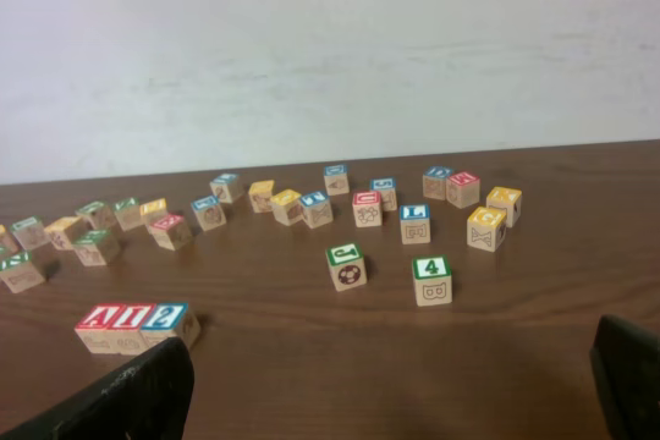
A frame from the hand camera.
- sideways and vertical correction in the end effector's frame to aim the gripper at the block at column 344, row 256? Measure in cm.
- Left: 3.5 cm and down: 11.1 cm
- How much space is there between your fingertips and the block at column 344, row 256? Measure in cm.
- ~27.1 cm
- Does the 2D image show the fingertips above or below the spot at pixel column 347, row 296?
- Below
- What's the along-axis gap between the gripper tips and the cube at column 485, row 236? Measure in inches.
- ~10.8 in
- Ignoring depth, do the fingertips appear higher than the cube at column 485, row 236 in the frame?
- No
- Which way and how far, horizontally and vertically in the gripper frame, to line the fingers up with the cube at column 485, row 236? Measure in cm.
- Right: 10.1 cm and down: 10.6 cm
